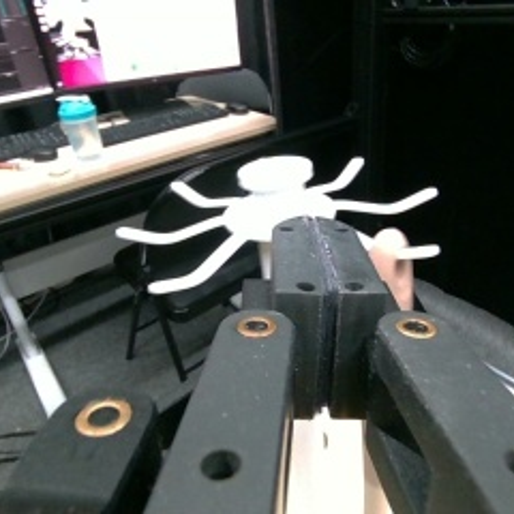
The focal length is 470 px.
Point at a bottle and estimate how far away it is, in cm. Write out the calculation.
Pixel: (78, 121)
Edge pixels: (63, 131), (97, 124)
Apparent size = √((97 − 63)² + (131 − 124)²) = 35 px
True size ≈ 8.6 cm
Depth = focal length × true size / apparent size = 470 × 8.6 / 35 = 115.5 cm
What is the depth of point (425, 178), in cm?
146.8
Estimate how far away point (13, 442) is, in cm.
137.3
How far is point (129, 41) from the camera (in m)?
1.454
